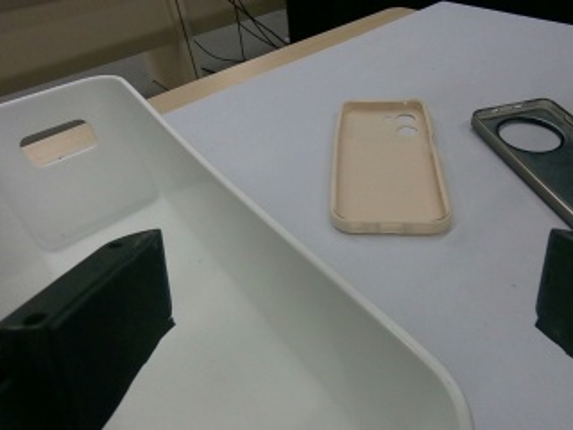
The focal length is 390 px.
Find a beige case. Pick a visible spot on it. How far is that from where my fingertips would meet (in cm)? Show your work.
Where the fingertips would meet: at (354, 240), depth ≈ 11.4 cm
Beige case: at (389, 199), depth ≈ 28.5 cm
Forward = object depth − fingertip depth = 28.5 − 11.4 = 17.1 cm
Right of the fingertips ≈ 4.0 cm
Down from the fingertips ≈ -1.9 cm
Distance = √(forward² + right² + down²) = √(17.1² + 4.0² + (-1.9)²) = 17.7 cm
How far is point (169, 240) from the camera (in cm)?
26.4
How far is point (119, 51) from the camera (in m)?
1.459
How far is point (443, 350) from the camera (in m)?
0.199
